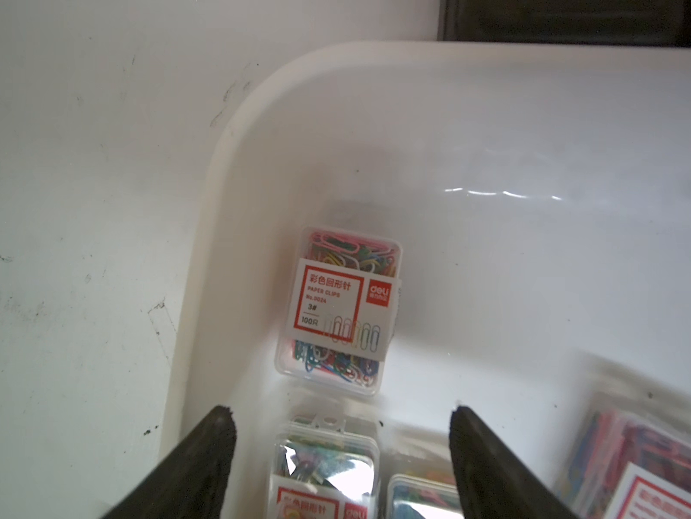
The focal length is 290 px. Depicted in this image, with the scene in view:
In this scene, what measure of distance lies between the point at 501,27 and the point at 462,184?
6.1 centimetres

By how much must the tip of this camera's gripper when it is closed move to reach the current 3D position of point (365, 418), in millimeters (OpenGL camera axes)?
(11, -28, -56)

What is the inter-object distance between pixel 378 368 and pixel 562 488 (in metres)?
0.099

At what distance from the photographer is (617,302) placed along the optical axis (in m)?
0.137

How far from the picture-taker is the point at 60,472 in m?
0.176

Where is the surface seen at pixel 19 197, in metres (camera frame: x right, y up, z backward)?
(-0.218, 0.039, -0.191)

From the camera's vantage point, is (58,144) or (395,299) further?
(58,144)

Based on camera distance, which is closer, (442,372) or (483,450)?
(483,450)

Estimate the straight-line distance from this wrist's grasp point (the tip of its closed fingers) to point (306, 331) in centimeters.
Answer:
4.6

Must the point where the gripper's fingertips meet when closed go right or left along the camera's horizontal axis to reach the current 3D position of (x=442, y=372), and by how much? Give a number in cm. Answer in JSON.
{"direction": "right", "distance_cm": 5.0}

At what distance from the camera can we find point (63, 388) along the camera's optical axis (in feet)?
0.587

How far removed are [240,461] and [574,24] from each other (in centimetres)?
23.3

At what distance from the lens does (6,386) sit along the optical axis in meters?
0.184

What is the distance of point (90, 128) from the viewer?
0.615 feet

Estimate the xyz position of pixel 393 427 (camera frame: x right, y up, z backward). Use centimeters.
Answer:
(2.5, -8.1, -15.0)

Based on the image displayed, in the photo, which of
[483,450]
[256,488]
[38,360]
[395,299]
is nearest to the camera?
[483,450]

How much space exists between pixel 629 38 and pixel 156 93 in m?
0.232

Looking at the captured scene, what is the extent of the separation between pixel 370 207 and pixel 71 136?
0.667 feet

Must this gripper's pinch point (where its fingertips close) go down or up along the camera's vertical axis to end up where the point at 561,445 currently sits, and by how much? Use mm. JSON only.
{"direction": "down", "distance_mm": 33}

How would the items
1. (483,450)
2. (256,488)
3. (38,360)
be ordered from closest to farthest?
(483,450) < (256,488) < (38,360)

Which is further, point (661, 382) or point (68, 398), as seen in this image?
point (68, 398)

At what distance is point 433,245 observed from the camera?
0.494ft

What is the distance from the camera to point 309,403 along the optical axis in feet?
0.517

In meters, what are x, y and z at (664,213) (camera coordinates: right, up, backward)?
(0.145, 0.020, -0.132)

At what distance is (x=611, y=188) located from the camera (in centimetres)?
12.9

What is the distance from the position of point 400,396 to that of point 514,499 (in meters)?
0.091

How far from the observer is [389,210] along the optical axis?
0.153 meters
